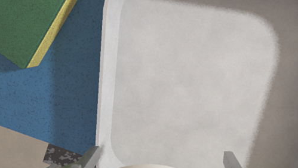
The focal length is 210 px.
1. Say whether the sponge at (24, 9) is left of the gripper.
Yes.
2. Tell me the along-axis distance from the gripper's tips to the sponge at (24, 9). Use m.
0.091 m.
